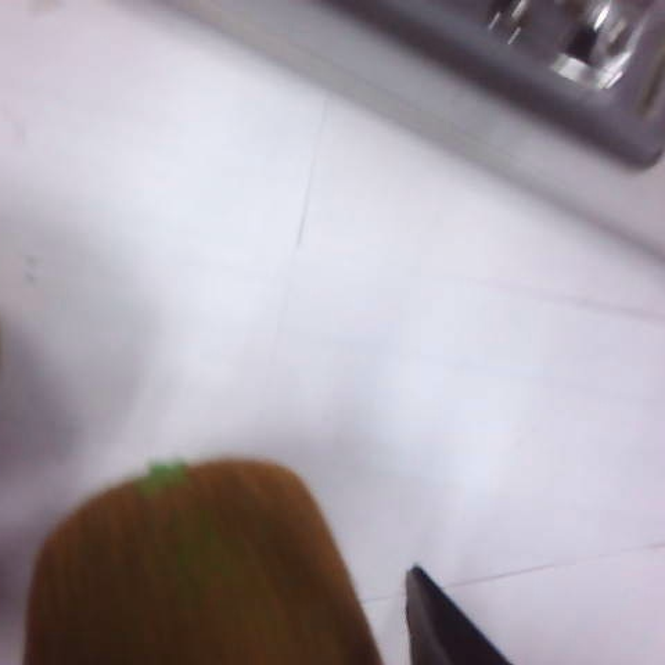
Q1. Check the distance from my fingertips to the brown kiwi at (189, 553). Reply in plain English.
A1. 5 millimeters.

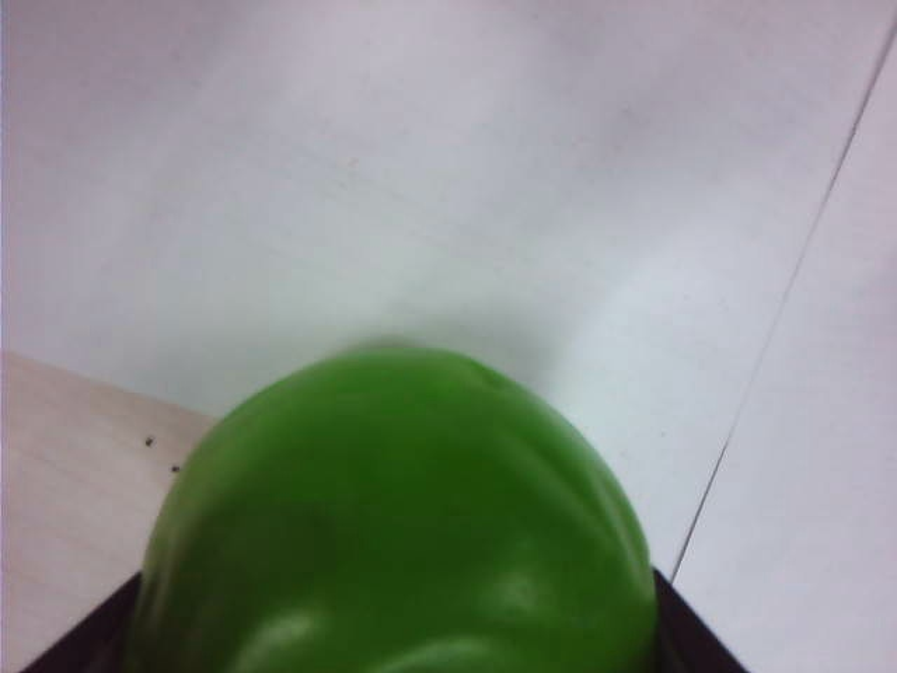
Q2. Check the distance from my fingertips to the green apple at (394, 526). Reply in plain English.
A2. 25 millimeters.

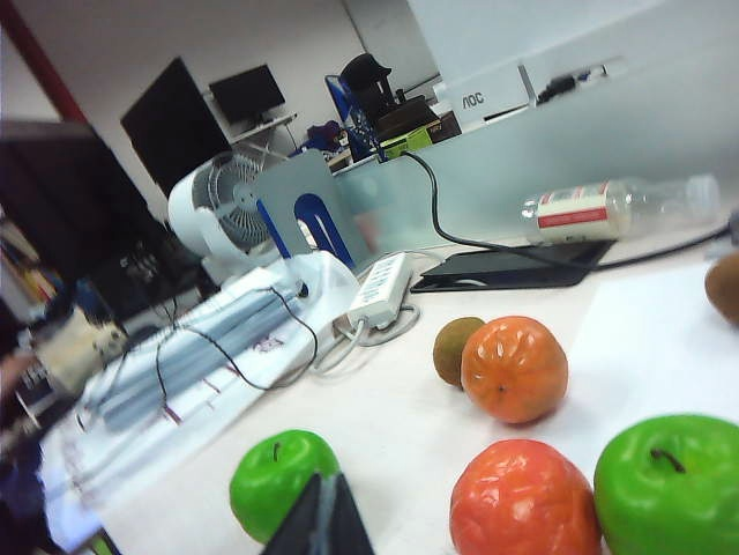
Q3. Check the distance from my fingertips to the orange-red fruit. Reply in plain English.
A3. 184 millimeters.

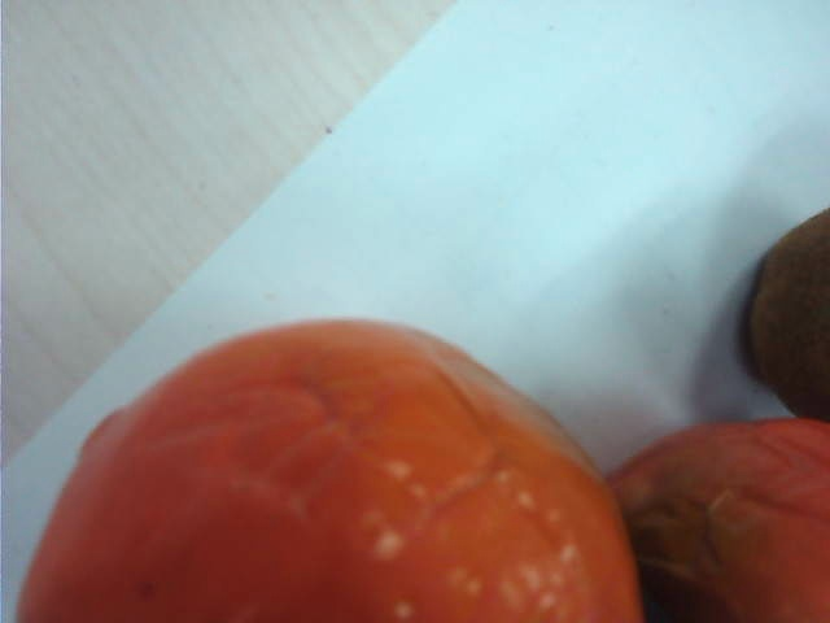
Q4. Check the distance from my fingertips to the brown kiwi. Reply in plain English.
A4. 107 millimeters.

